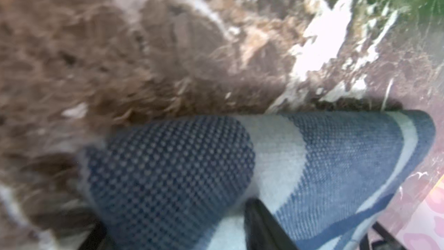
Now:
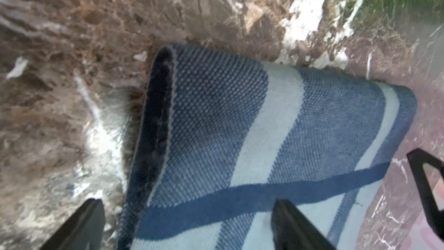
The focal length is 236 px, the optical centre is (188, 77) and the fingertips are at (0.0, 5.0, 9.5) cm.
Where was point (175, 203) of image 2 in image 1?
out of view
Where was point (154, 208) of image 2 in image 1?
out of view
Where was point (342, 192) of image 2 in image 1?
[338, 235]
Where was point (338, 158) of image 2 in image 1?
[339, 208]
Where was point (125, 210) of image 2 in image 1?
out of view
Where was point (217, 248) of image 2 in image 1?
out of view
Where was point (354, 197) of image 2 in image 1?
[350, 235]
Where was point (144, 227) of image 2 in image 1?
out of view
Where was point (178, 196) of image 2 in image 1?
out of view
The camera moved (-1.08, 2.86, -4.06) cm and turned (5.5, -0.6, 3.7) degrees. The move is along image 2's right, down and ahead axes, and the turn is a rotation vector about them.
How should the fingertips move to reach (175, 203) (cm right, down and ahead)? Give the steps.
Match in image 1: out of view, so can't triangulate
Depth by eye ≈ 12.0 cm
Right of the camera ≈ -0.7 cm
Down from the camera ≈ 6.0 cm
Offset = (right, down, depth) − fingertips = (-0.7, 6.0, 12.0) − (0.0, 5.0, 9.5) = (-0.7, 1.0, 2.5) cm
Between the fingers? no
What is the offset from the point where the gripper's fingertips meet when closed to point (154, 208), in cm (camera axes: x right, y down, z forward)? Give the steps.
Match in image 1: out of view, so can't triangulate
Depth by eye ≈ 11.6 cm
Right of the camera ≈ -1.7 cm
Down from the camera ≈ 6.0 cm
Offset = (right, down, depth) − fingertips = (-1.7, 6.0, 11.6) − (0.0, 5.0, 9.5) = (-1.7, 1.0, 2.1) cm
Between the fingers? no
